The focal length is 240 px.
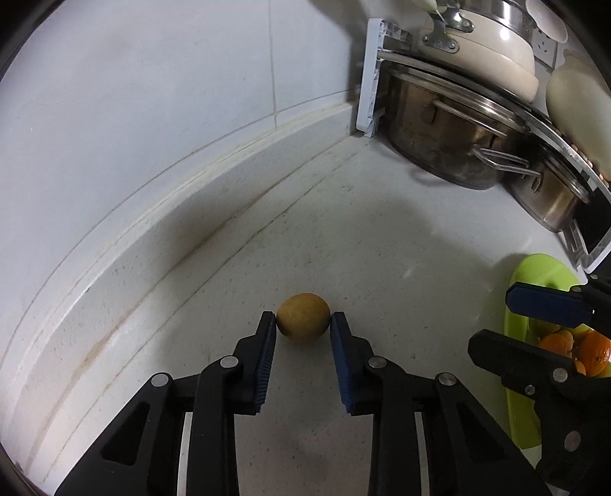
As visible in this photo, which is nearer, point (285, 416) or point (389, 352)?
point (285, 416)

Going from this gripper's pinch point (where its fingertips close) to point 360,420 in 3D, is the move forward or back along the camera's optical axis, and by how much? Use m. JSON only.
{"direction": "back", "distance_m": 0.031}

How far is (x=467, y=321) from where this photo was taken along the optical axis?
0.427ft

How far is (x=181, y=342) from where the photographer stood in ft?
0.402

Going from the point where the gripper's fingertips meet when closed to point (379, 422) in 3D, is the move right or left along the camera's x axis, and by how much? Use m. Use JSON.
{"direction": "right", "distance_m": 0.022}

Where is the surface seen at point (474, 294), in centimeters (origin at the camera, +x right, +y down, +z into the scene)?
(13.0, 2.7, 14.2)

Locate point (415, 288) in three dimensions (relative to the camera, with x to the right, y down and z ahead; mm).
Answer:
(77, 20, 147)

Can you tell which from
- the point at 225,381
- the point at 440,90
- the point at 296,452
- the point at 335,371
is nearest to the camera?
the point at 225,381

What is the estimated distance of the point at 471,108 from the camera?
144mm

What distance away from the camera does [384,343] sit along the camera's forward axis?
0.125 metres

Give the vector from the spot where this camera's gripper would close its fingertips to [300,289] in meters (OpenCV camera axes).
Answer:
(-0.001, -0.016, 0.016)

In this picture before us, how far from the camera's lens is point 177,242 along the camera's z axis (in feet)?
0.473

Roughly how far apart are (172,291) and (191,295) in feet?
0.051

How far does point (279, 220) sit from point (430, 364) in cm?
14.8

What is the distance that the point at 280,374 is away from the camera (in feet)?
0.378

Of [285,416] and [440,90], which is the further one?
[440,90]

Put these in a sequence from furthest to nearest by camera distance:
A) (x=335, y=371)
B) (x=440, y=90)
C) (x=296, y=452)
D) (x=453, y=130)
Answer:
(x=453, y=130), (x=440, y=90), (x=335, y=371), (x=296, y=452)

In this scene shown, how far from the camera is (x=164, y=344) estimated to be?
0.120 metres

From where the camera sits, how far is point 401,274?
15.4 centimetres

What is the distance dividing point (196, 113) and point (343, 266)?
0.143 metres

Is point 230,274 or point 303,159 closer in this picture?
point 230,274

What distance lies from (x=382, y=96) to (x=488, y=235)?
209 millimetres

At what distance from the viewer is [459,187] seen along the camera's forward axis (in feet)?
0.736

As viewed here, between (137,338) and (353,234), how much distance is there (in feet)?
0.566

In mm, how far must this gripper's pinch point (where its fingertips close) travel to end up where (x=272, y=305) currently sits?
21

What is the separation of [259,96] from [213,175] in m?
0.076

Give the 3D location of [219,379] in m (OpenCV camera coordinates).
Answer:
(-0.027, 0.040, 0.067)
